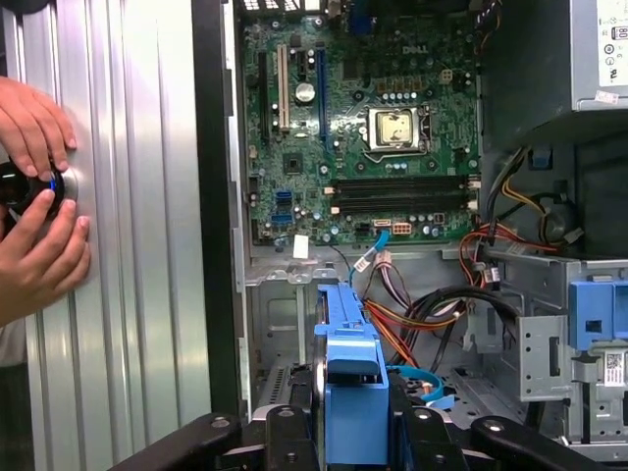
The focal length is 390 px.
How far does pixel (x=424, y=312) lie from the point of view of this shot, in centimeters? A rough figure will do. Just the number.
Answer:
37
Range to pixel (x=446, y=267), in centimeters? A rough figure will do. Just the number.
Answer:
42
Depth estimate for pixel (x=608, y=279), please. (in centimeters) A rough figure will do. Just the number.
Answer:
26
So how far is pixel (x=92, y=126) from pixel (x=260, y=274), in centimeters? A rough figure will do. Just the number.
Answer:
28
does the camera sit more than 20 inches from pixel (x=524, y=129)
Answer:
No.
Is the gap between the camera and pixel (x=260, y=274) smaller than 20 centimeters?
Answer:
No.
